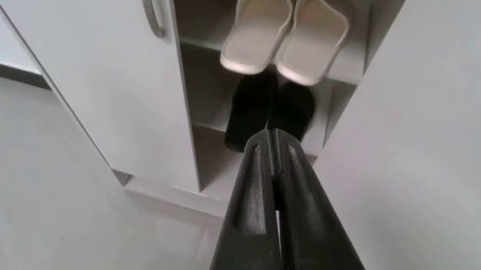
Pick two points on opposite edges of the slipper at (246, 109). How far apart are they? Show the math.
Actual size ≈ 8.5 cm
Endpoints: (233, 104), (268, 117)
Size in pixels = √((268 - 233)² + (117 - 104)²) = 37 px
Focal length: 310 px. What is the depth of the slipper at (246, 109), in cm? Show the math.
Distance = focal length · actual size / size in pixels = 310 · 8.5 / 37 = 71.2 cm
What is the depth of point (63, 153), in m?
1.016
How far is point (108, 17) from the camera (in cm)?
44.4
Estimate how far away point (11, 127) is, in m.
1.052
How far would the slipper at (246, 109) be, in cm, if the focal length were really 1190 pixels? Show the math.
Distance = focal length · actual size / size in pixels = 1190 · 8.5 / 37 = 273.4 cm
